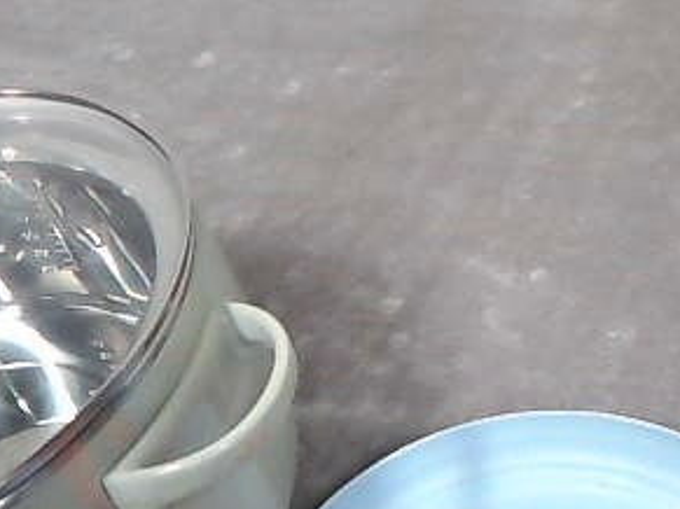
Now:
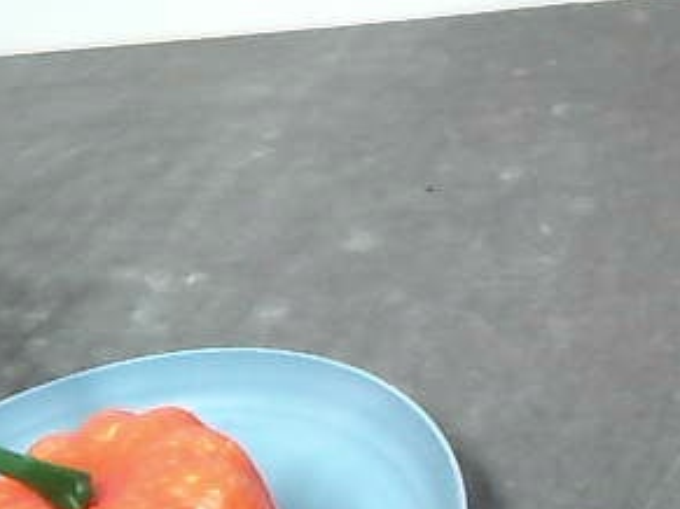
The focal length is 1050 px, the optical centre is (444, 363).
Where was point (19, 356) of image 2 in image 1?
[386, 351]
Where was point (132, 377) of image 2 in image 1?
[517, 427]
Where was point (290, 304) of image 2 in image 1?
[639, 326]
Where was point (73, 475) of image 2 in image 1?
out of view
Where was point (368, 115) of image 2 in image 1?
out of view
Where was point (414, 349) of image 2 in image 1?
out of view
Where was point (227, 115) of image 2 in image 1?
[538, 40]
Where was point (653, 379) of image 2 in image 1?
out of view
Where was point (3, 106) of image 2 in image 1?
out of view
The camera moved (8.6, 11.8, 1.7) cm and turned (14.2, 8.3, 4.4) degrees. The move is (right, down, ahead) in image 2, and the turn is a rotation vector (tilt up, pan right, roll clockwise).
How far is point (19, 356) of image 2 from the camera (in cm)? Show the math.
Match in image 1: (386, 351)
Lens distortion: small
With the camera's turn undone = (386, 351) rotated by (-14.2, -8.3, -4.4) degrees = (236, 629)
Parallax in y = 629 − 356 = 273 px
Pixels from centre = 629 − 363 = 266 px
Depth = (focal length × move down − pixels from centre × move ahead) / parallax = (1050 × 11.8 − 266 × 1.7) / 273 = (12390 − 452.2) / 273 = 11937.8 / 273 = 43.7 cm
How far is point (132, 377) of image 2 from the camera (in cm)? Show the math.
Match in image 1: (517, 427)
Lens distortion: small
With the camera's turn undone = (517, 427) rotated by (-14.2, -8.3, -4.4) degrees = (379, 698)
Parallax in y = 698 − 377 = 321 px
Pixels from centre = 698 − 363 = 335 px
Depth = (focal length × move down − pixels from centre × move ahead) / parallax = (1050 × 11.8 − 335 × 1.7) / 321 = (12390 − 569.5) / 321 = 11820.5 / 321 = 36.8 cm
